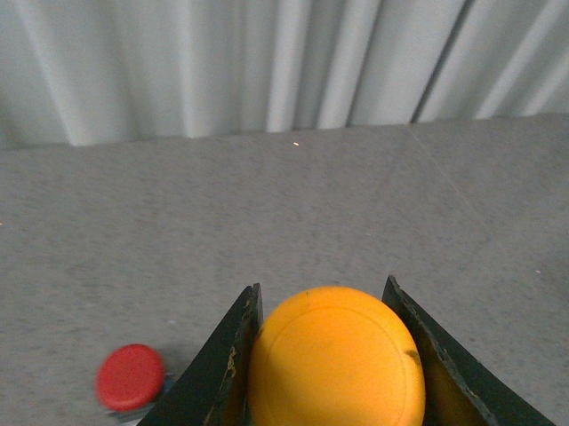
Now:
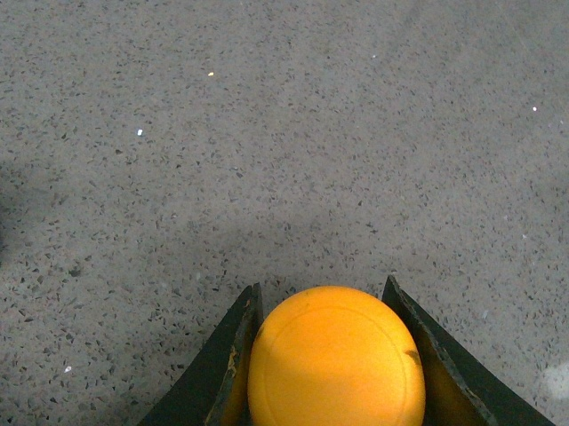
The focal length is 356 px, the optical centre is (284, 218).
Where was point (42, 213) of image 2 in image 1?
hidden
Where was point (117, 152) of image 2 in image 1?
hidden
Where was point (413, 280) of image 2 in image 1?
hidden
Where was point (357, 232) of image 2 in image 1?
hidden
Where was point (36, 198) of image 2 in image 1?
hidden
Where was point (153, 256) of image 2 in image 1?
hidden
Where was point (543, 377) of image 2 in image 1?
out of view
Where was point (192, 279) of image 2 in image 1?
hidden
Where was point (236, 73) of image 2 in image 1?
[285, 264]
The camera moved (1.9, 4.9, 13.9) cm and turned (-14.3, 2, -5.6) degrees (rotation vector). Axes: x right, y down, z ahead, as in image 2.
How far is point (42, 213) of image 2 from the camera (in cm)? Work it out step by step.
Match in image 1: hidden, so can't triangulate
Estimated depth ≈ 16.0 cm
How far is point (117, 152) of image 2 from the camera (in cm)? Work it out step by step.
Match in image 1: hidden, so can't triangulate
Estimated depth ≈ 18.2 cm
